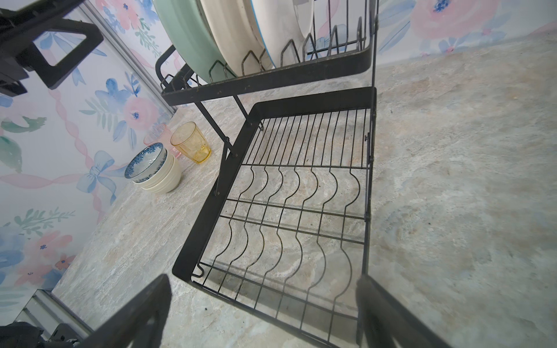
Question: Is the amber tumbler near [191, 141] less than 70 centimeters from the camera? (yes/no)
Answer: Yes.

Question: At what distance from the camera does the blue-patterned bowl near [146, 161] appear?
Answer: The blue-patterned bowl near [146, 161] sits about 51.4 centimeters away.

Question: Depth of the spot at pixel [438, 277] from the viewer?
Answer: Roughly 24.7 centimeters.

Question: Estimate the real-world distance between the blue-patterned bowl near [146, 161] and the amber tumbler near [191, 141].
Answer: Best guess: 12.8 centimeters.

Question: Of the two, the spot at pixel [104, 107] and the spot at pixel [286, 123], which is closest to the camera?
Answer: The spot at pixel [286, 123] is in front.

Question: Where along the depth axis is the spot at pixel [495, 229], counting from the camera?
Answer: The depth is 25.0 centimeters.

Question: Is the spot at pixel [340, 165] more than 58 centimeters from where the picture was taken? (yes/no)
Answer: No.

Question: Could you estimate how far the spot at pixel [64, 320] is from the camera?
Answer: Maybe 45.3 centimeters.

